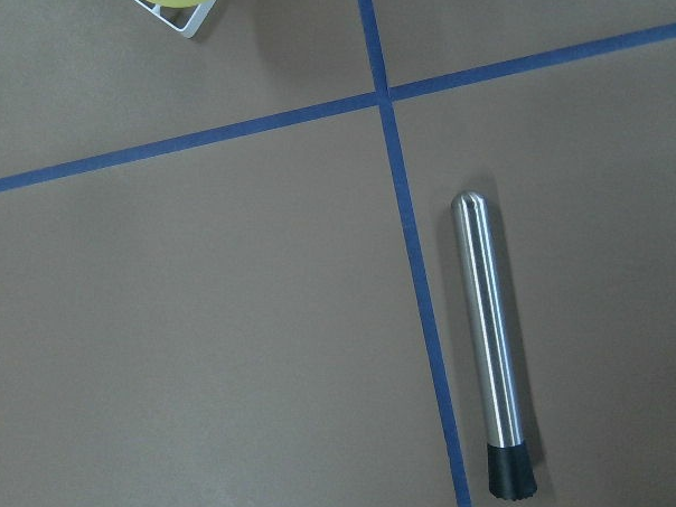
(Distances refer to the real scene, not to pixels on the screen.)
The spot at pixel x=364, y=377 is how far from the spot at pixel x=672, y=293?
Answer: 22.1 centimeters
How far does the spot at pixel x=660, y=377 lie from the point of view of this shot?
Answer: 35.7 centimeters
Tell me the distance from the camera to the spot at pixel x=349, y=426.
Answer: 38.4 centimeters
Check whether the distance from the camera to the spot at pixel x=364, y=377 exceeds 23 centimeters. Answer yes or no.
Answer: yes
